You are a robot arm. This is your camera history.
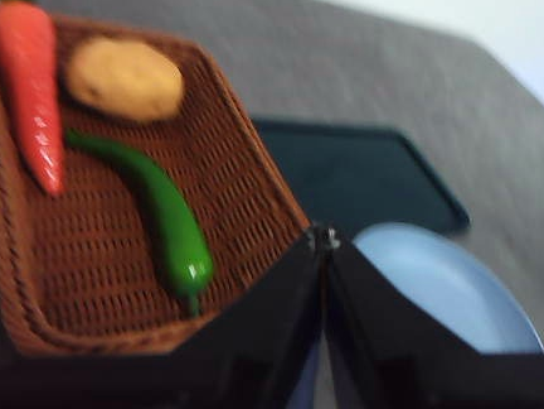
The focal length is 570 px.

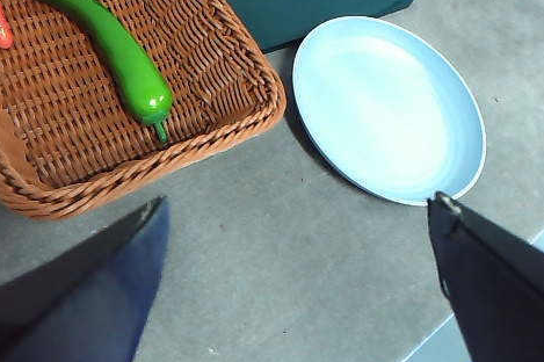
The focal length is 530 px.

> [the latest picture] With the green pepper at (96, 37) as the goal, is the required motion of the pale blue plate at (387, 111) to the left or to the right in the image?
Left
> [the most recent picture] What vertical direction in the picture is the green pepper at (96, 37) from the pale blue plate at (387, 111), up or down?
Up
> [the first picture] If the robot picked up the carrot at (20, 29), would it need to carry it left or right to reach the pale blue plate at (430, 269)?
Right
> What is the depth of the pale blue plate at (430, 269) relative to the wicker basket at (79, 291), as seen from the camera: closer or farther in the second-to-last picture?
Farther
